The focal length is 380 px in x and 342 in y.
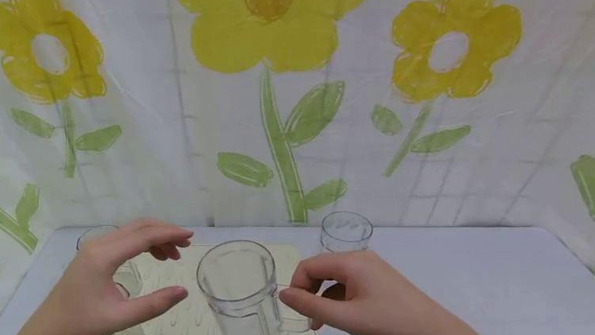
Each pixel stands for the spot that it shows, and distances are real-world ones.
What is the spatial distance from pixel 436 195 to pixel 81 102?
0.66 m

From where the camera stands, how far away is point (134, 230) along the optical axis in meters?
0.33

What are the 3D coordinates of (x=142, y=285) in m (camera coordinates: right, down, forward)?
(-0.262, 0.224, 0.597)

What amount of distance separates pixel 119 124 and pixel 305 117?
1.028 ft

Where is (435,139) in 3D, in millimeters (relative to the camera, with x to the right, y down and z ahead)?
(226, -50, 699)

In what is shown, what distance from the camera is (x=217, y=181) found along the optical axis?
700 mm

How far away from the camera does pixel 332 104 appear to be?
63.1cm

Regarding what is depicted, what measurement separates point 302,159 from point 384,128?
0.14m

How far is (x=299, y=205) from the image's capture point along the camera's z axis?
0.76 metres

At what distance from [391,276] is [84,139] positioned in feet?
1.74

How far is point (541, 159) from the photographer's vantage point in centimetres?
74.0

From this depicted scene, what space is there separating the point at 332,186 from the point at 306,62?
0.26m

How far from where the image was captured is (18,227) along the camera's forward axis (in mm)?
575

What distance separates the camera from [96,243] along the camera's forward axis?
0.31 metres

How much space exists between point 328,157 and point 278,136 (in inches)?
3.88

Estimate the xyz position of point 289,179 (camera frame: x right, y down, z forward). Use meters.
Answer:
(-0.016, 0.025, 0.721)

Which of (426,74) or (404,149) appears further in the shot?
(404,149)

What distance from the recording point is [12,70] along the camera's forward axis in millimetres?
498

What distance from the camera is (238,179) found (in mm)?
698
